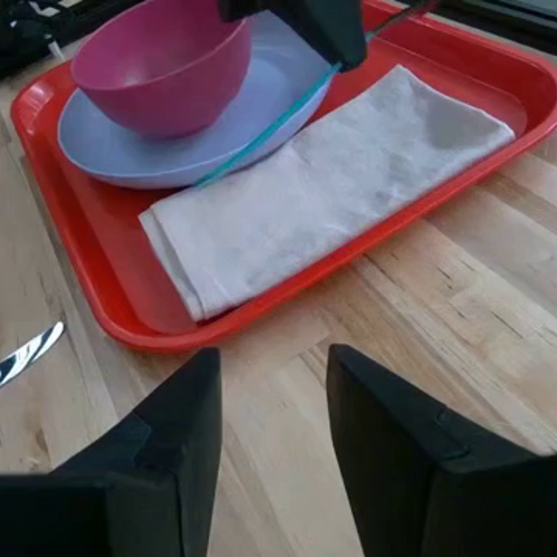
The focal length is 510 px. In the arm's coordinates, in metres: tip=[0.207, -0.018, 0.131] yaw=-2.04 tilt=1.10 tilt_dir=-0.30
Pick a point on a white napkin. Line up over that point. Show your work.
White napkin: pixel (240, 231)
Going straight down, the gripper lands at: (353, 537)
Offset right in the image ≈ -0.044 m
Offset up in the image ≈ 0.191 m
Image right, in the arm's axes = (cos(yaw), sin(yaw)) = (cos(-2.04), sin(-2.04)) = (-0.452, -0.892)
Image up, in the arm's axes = (-sin(yaw), cos(yaw)) = (0.892, -0.452)
Move = offset right × image right + offset up × image up = -0.044 × (-0.452, -0.892) + 0.191 × (0.892, -0.452) = (0.190, -0.047) m
New position = tip + move = (0.207, -0.018) + (0.190, -0.047) = (0.397, -0.065) m
Length of the move = √(0.190² + (-0.047)²) = 0.196 m
Lined up already (within 0.02 m)? 0.196 ≥ 0.02, so no
